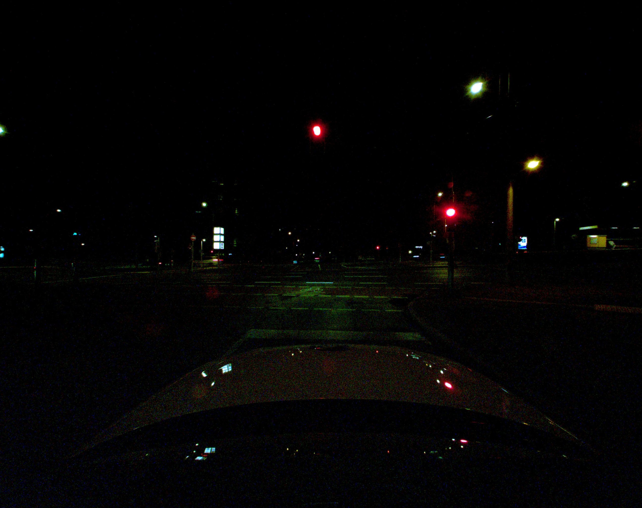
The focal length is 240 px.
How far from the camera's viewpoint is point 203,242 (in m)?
60.2

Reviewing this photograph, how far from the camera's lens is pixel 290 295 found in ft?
30.2

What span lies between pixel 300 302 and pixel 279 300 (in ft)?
2.67

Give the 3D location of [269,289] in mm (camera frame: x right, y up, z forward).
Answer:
(-2486, -1646, 10751)

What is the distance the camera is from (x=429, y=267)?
2265cm

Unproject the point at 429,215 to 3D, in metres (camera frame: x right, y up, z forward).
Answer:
(21.14, 7.43, 48.88)

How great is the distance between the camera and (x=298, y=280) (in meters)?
14.5

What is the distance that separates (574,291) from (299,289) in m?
10.1

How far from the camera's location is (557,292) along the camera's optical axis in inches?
326

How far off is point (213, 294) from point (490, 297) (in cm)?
998

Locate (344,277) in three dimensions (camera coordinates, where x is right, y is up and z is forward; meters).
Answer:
(1.27, -1.66, 15.89)

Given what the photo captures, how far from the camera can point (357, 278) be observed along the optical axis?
1556 cm

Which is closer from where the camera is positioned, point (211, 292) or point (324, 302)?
point (324, 302)

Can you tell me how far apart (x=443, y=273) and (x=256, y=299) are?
1450 cm

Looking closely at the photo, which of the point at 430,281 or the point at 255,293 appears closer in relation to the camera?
the point at 255,293

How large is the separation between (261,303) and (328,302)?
211 centimetres

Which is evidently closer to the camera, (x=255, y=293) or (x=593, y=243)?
(x=255, y=293)

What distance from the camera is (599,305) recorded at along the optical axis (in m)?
6.12

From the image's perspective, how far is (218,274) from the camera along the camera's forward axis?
20.9m

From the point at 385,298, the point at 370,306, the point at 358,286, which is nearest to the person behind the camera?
the point at 370,306

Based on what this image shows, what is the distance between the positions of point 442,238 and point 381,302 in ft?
153

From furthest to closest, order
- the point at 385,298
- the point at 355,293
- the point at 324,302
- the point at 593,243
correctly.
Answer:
the point at 593,243, the point at 355,293, the point at 385,298, the point at 324,302

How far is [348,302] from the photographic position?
7876mm
